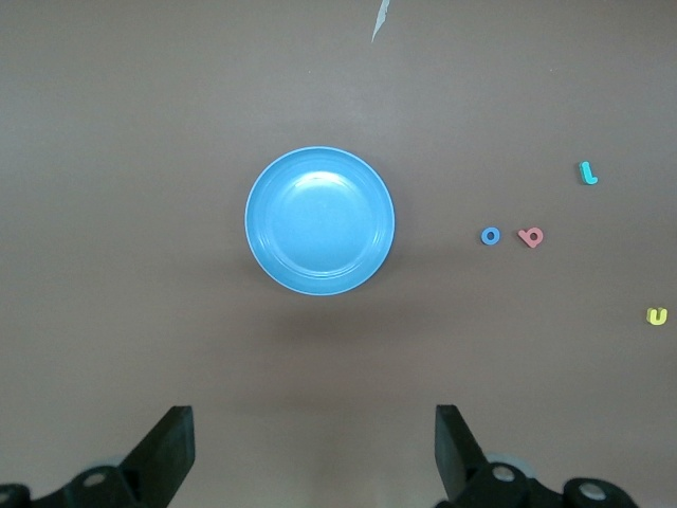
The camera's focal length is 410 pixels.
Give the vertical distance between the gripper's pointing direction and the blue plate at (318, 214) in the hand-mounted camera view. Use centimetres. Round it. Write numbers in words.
Up by nine centimetres
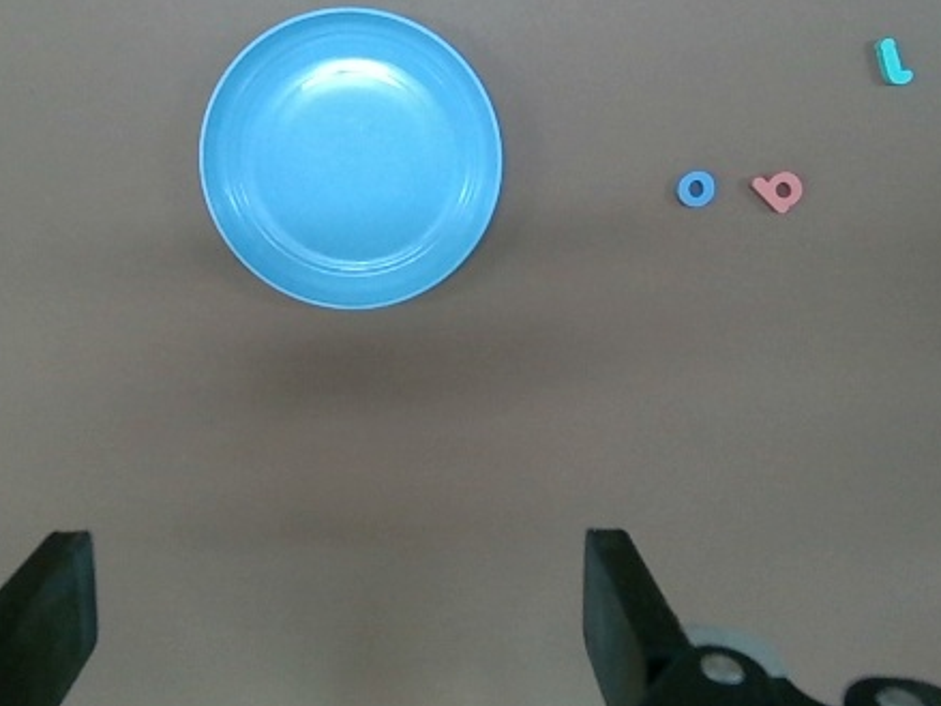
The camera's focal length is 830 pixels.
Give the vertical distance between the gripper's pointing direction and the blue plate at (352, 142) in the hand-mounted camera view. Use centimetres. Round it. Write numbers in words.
Up by nine centimetres
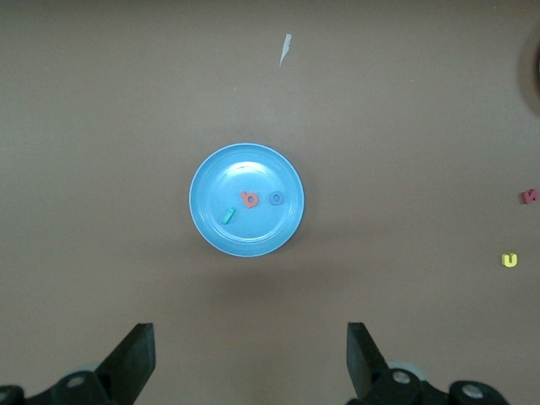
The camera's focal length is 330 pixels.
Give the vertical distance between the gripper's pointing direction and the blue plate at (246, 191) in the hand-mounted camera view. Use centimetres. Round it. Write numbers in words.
Up by five centimetres
